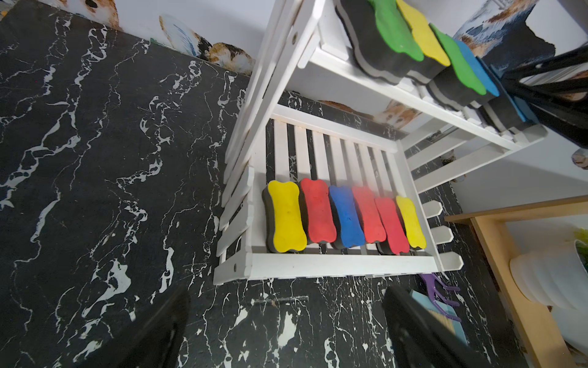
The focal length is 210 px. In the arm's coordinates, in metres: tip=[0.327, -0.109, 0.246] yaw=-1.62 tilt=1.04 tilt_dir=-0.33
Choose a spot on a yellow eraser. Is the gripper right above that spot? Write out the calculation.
Yellow eraser: at (415, 236)
Where the gripper would land: (212, 300)
Gap right in the picture ≈ 0.235 m
Gap up in the picture ≈ 0.072 m
Picture right, in the arm's axes = (cos(yaw), sin(yaw)) = (cos(-1.62), sin(-1.62)) = (-0.049, -0.999)
Picture up, in the arm's axes = (-sin(yaw), cos(yaw)) = (0.999, -0.049)
Move = gap right × picture right + gap up × picture up = 0.235 × (-0.049, -0.999) + 0.072 × (0.999, -0.049) = (0.060, -0.238) m
New position = tip + move = (0.327, -0.109) + (0.060, -0.238) = (0.387, -0.347) m
Length of the move = √(0.060² + (-0.238)²) = 0.245 m
Lined up (within 0.02 m)? 0.245 ≥ 0.02, so no
